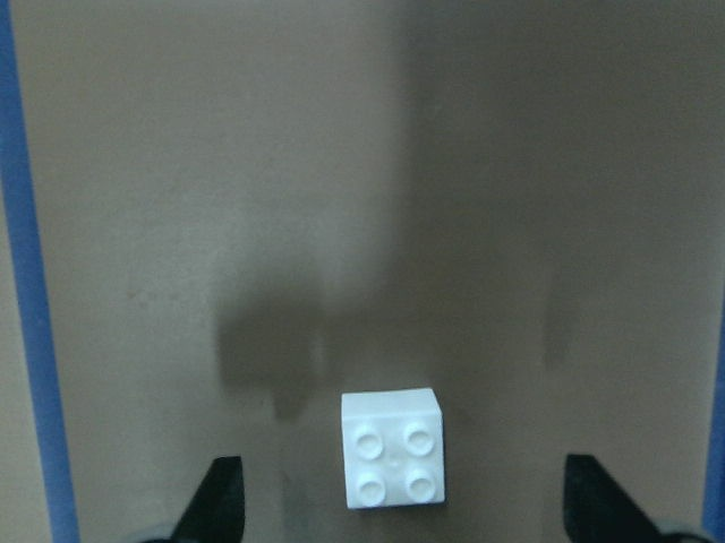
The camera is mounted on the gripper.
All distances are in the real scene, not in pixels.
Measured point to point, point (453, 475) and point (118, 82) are 17.8 centimetres apart.
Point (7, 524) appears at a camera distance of 19.1 centimetres.
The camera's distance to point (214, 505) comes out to 11.9 centimetres.
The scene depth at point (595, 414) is 19.1 centimetres.
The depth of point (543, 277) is 18.2 centimetres.
